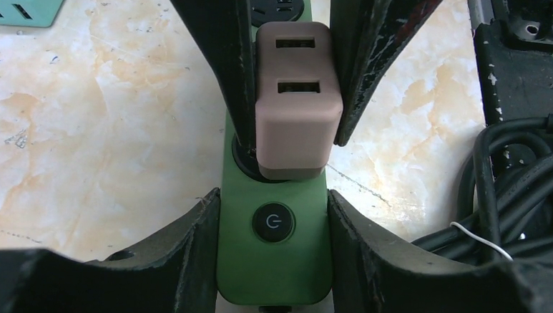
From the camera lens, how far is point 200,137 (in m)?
0.176

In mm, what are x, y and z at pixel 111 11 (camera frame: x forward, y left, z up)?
(212, 115, 101)

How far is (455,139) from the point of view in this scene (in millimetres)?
182

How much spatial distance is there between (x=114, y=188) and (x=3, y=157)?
6.5 cm

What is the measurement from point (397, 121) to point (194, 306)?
0.149m

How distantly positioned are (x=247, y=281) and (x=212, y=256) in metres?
0.017

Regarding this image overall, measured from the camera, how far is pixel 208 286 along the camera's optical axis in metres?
0.112

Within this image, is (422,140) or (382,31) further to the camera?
(422,140)

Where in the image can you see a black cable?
(518,193)

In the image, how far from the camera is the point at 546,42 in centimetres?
20.4

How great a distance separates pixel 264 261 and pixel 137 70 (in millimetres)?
145

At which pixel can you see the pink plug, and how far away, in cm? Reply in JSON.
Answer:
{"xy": [298, 93], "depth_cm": 9.0}

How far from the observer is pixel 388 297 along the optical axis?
6.9 cm

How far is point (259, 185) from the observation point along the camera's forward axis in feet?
0.431

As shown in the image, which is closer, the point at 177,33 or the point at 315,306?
the point at 315,306

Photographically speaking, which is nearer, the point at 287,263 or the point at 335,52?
the point at 335,52

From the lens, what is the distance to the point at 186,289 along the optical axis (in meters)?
0.085

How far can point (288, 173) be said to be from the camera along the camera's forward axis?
0.117 metres

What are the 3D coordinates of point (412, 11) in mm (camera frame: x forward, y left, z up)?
(65, -29, 31)

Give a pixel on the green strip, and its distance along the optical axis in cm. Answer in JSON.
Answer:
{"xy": [270, 268], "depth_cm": 11.8}
